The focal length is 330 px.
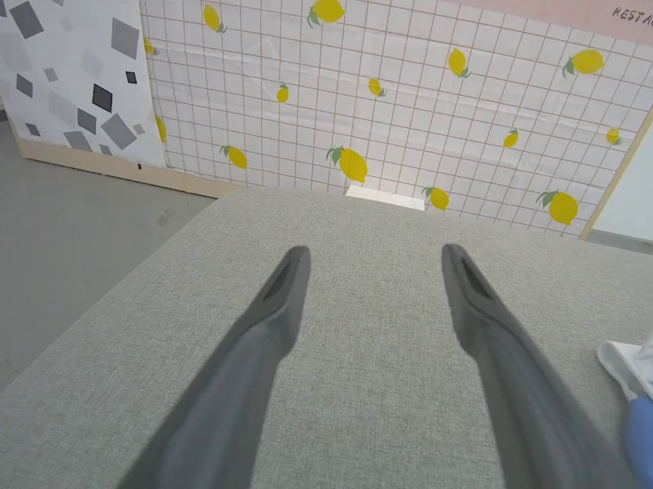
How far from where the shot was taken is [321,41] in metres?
0.782

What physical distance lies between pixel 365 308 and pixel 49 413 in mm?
208

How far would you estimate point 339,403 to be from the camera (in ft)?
0.688

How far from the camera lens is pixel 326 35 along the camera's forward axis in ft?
2.532

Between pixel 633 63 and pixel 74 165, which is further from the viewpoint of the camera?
pixel 74 165

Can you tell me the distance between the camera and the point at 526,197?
0.863 m

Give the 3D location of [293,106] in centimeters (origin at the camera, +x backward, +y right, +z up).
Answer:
(-88.6, -8.7, 36.8)

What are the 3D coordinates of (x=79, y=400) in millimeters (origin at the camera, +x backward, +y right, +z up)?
(-209, -145, -92)

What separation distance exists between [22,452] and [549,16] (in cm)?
98.5

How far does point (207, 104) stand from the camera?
0.941 m

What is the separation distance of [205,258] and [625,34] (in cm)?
92.9

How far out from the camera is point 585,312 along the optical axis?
282mm

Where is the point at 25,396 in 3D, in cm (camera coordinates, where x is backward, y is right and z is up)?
(-20.9, -17.8, -9.0)

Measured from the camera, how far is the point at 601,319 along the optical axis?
274 millimetres

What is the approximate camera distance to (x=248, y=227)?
377 mm

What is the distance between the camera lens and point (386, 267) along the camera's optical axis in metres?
0.324

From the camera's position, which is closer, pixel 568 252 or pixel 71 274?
pixel 568 252

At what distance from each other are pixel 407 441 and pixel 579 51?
2.880ft

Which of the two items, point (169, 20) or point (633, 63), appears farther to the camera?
point (169, 20)

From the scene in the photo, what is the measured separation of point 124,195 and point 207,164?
0.999ft

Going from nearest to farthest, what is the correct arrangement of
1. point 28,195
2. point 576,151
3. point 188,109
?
point 576,151
point 188,109
point 28,195

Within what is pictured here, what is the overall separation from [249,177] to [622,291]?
940 mm

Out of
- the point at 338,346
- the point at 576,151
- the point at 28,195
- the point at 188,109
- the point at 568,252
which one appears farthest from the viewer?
the point at 28,195
